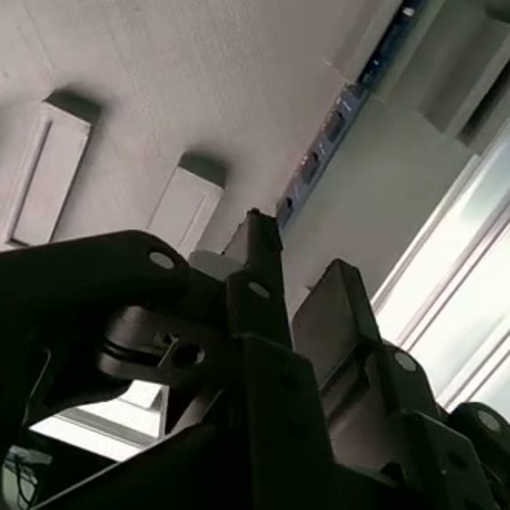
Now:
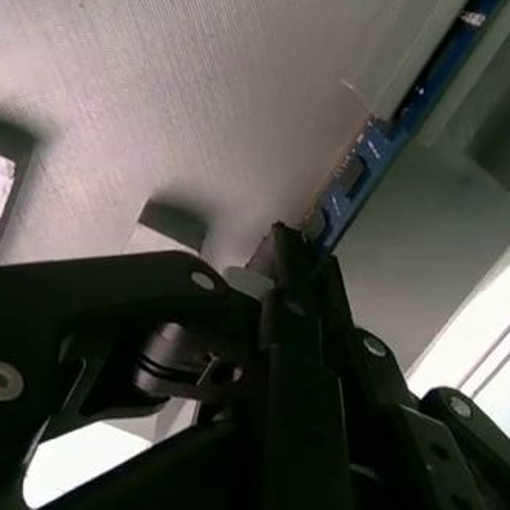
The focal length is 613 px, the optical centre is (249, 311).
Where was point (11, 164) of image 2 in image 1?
[87, 124]
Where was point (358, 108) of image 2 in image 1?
[336, 79]
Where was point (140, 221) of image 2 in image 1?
[178, 168]
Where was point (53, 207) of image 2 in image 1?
[112, 159]
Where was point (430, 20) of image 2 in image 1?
[379, 14]
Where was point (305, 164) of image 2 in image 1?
[298, 122]
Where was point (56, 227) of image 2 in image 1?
[114, 174]
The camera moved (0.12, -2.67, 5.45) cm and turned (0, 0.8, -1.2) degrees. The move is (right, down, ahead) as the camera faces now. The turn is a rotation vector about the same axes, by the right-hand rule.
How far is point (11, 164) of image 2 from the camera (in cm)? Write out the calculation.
Same point in image 1: (87, 124)
Lens distortion: small
With the camera's turn undone = (87, 124) rotated by (0, -0.8, 1.2) degrees = (82, 120)
Shift in x = 82 - 11 = 71 px
Pixels from centre = 82 - 249 = -167 px
Depth = (focal length * move right - pixels from centre * move ahead) / shift = (613 * 0.12 - (-167) * 5.45) / 71 = (73.56 - (-910.15)) / 71 = 983.71 / 71 = 13.9 cm
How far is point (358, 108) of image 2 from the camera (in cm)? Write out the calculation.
Same point in image 1: (336, 79)
Lens distortion: small
With the camera's turn undone = (336, 79) rotated by (0, -0.8, 1.2) degrees = (332, 81)
Shift in y = 81 - 108 = -27 px
Pixels from centre = 81 - 311 = -230 px
Depth = (focal length * move down - pixels from centre * move ahead) / shift = (613 * (-2.67) - (-230) * 5.45) / (-27) = (-1636.71 - (-1253.5)) / (-27) = -383.21 / (-27) = 14.2 cm
